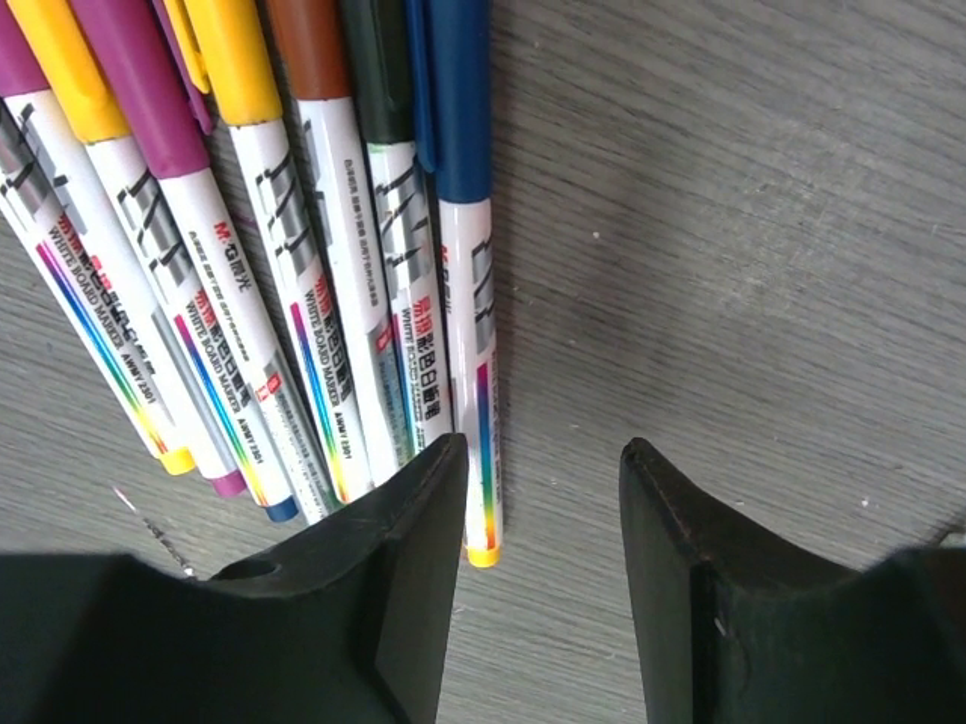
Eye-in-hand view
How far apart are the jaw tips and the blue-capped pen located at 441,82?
7.9cm.
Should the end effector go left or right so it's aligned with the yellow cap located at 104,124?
Left.
